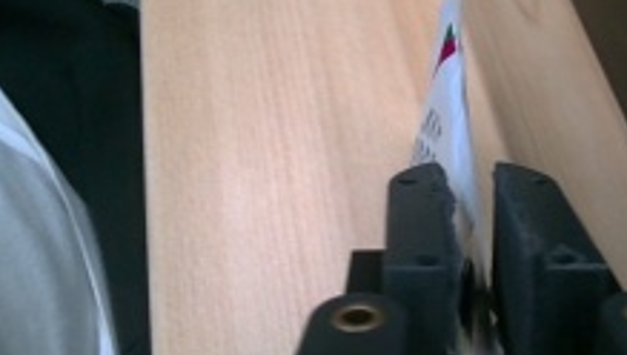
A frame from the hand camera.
Is it point (241, 207) or point (219, 32) that's closer to the camera?
Answer: Point (241, 207).
What is the depth value of point (233, 230)?
Answer: 17.8 cm from the camera.
Which of point (230, 101) and point (135, 153) is at the front, depth-wise?
Answer: Point (230, 101), I think.
i need the depth for point (204, 287)
Answer: Estimated at 17.2 cm.
So how far away from us is point (559, 67) in this picture?
Answer: It's 17.7 cm away.
